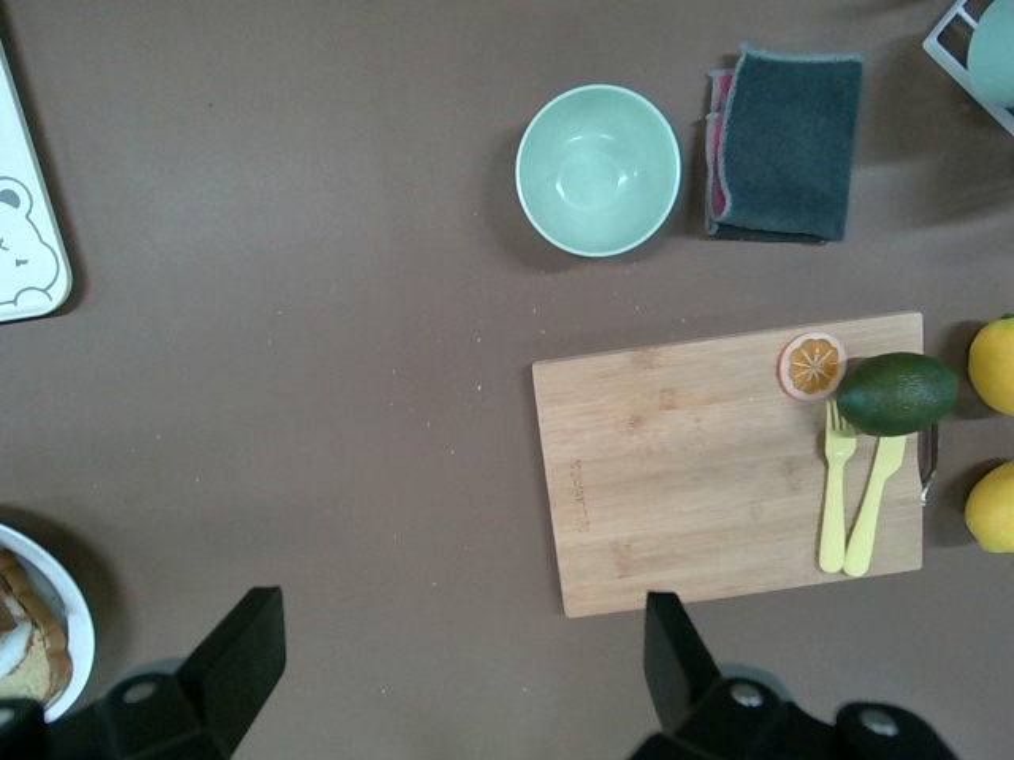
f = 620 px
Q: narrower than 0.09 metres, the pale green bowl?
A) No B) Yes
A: A
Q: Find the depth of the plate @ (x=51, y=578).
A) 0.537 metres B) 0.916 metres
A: A
